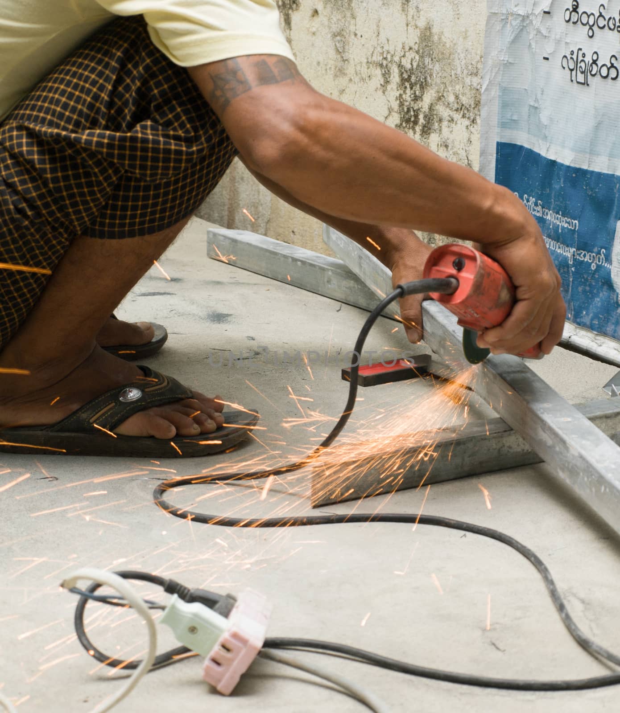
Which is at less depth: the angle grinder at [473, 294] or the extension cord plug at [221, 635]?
the extension cord plug
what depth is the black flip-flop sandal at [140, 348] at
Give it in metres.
1.655 metres
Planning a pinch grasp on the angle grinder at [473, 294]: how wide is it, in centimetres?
6.7 centimetres
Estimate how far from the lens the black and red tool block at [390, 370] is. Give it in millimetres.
1633 millimetres
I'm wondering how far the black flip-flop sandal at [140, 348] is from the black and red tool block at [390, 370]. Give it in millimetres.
332 millimetres
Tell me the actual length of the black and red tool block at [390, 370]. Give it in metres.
0.114 metres
